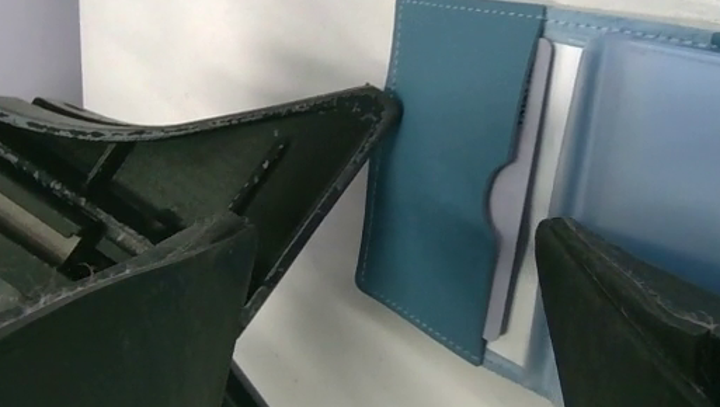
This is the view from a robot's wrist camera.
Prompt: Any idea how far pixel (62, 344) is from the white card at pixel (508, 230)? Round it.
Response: about 0.12 m

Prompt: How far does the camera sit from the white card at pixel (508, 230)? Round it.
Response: about 0.17 m

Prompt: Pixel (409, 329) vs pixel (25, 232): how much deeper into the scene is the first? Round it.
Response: about 0.05 m

